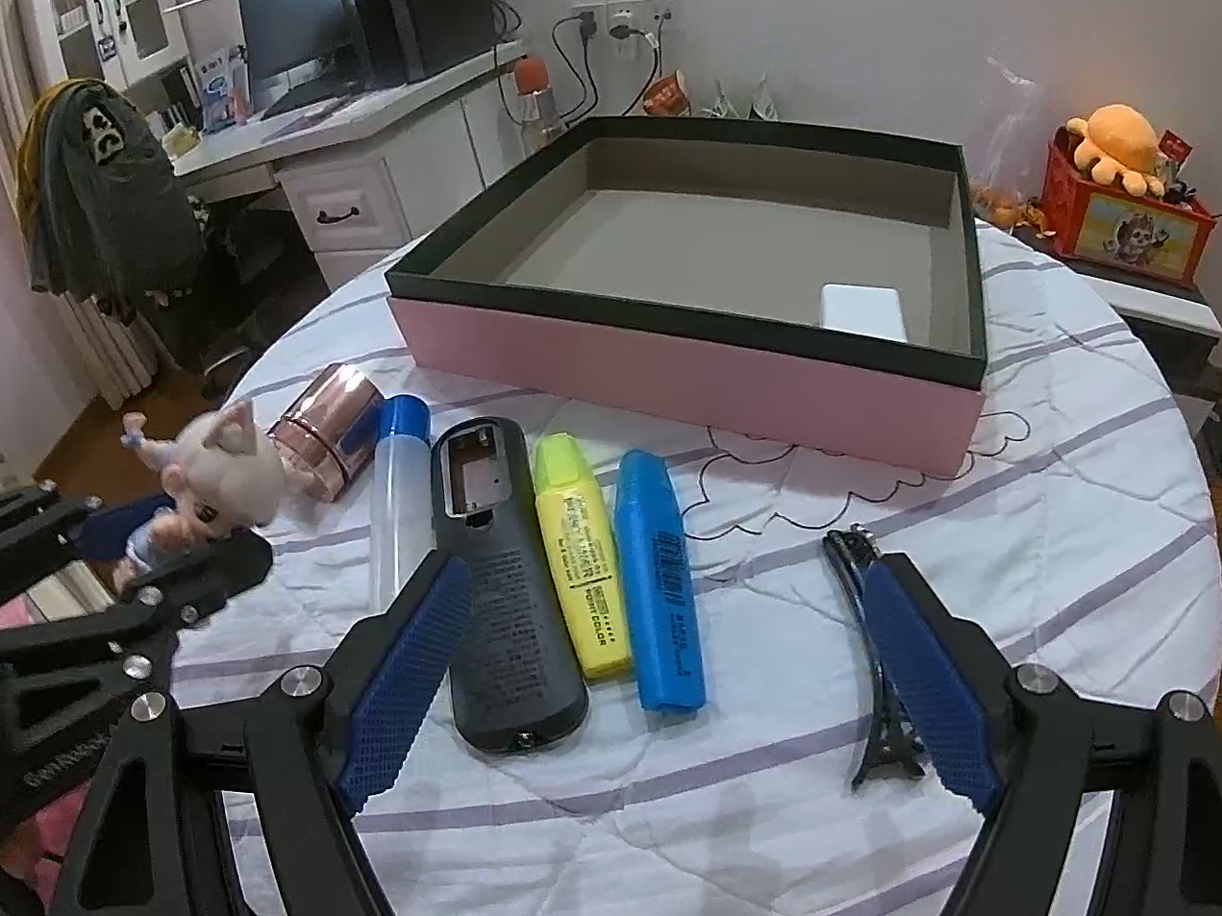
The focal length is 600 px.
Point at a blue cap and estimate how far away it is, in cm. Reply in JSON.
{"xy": [405, 417], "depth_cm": 24.1}
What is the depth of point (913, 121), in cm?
100.1
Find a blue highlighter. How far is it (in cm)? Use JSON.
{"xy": [651, 534], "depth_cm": 20.0}
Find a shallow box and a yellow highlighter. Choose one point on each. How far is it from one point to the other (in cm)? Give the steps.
Shallow box: at (651, 265), depth ~ 34.8 cm
Yellow highlighter: at (570, 508), depth ~ 21.5 cm
Gap in the image plane ~ 12.4 cm
Depth gap = 34.8 - 21.5 = 13.3 cm
Distance = sqrt(gap in the image plane**2 + depth gap**2) = sqrt(12.4**2 + 13.3**2) = 18.2 cm
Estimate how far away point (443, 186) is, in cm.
100.7
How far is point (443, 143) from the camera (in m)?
0.981
